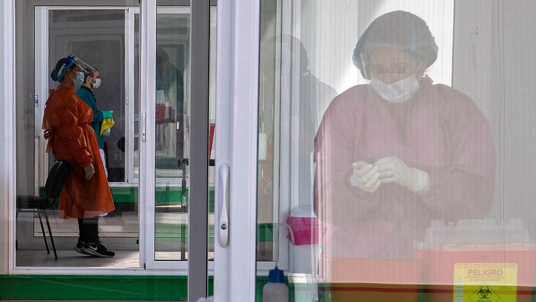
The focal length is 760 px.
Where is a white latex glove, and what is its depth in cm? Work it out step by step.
Location: (402, 174)
Edge pixels: (375, 163), (427, 185)
Apparent span = sqrt((427 - 375)**2 + (185 - 163)**2) = 56 px
Real span ~ 18.6 cm
Distance from the camera = focal length * real span / apparent span = 760 * 18.6 / 56 = 252.4 cm
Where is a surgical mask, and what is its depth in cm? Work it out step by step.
Location: (395, 89)
Edge pixels: (372, 88), (418, 88)
Apparent span = 418 - 372 = 46 px
Real span ~ 14.7 cm
Distance from the camera = focal length * real span / apparent span = 760 * 14.7 / 46 = 242.9 cm
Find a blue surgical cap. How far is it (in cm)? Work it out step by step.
Location: (397, 38)
Edge pixels: (357, 40), (432, 36)
Apparent span = sqrt((432 - 357)**2 + (40 - 36)**2) = 75 px
Real span ~ 24.2 cm
Distance from the camera = focal length * real span / apparent span = 760 * 24.2 / 75 = 245.2 cm
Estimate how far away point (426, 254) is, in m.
2.482
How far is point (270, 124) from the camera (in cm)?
257.8
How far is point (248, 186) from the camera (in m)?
2.523
